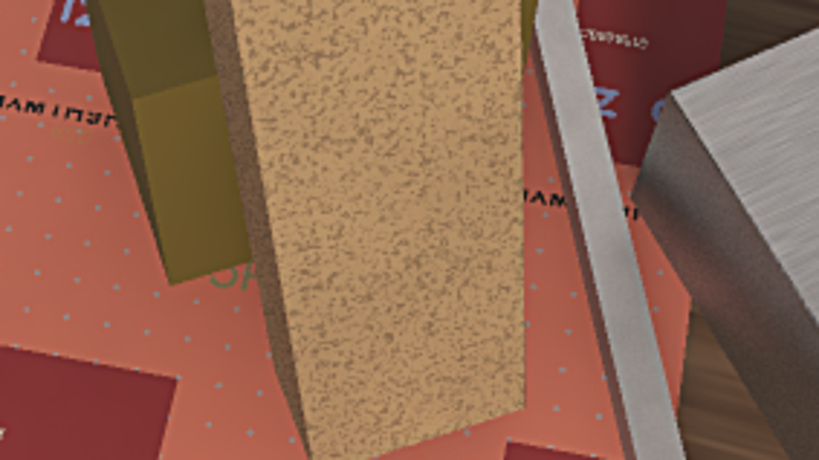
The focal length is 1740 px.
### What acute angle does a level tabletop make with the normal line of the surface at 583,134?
90°

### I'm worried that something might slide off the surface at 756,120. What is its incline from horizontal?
0°

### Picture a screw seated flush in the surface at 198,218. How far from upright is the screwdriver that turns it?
90°

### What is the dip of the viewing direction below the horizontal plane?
65°

